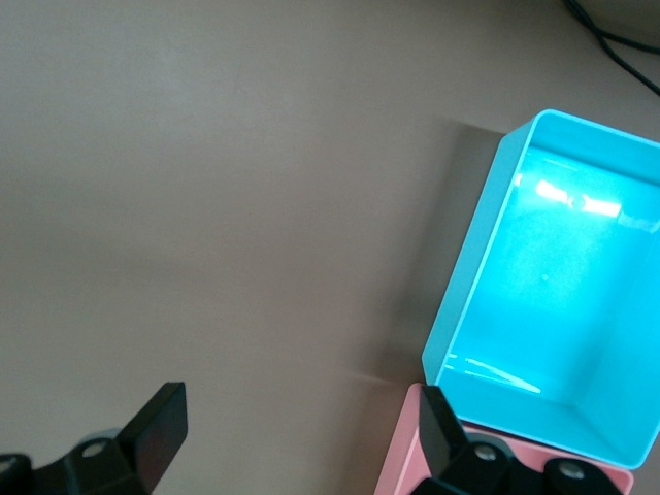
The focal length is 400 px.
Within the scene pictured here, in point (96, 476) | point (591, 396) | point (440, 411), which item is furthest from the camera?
point (591, 396)

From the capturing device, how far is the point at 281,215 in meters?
0.489

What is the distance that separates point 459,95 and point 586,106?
0.150 m

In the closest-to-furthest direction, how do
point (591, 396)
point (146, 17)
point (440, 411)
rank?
point (440, 411)
point (146, 17)
point (591, 396)

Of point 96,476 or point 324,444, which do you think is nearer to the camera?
point 96,476

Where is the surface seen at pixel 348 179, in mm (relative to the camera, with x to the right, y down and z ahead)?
(19, -83, 481)

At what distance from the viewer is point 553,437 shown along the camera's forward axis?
0.429 metres

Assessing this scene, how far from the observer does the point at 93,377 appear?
0.527 meters

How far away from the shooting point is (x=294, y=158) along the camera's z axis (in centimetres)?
47.9

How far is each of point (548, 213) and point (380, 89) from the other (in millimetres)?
253

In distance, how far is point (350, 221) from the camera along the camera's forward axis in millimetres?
489

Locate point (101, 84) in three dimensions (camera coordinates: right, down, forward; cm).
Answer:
(-27.4, -19.6, 47.0)

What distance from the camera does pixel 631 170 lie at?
0.452 meters

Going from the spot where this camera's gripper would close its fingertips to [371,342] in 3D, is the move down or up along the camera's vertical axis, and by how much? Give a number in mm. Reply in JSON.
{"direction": "down", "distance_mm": 60}

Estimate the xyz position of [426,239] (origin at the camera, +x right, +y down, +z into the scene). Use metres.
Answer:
(0.115, -0.012, 0.491)

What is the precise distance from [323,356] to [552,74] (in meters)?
0.436

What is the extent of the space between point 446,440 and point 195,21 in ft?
1.658

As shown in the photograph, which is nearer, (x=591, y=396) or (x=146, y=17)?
(x=146, y=17)

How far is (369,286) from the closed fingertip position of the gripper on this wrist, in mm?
342

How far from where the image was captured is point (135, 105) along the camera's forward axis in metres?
0.473

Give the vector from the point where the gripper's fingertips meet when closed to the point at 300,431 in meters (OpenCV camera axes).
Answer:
(-0.032, 0.185, 0.369)

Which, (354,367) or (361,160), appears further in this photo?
(354,367)

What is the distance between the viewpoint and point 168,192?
19.21 inches

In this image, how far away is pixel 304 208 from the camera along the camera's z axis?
0.487m

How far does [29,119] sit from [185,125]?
190 mm

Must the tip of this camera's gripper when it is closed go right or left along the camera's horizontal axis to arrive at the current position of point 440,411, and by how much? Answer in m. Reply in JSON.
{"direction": "right", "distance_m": 0.045}

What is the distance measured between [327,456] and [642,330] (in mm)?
422
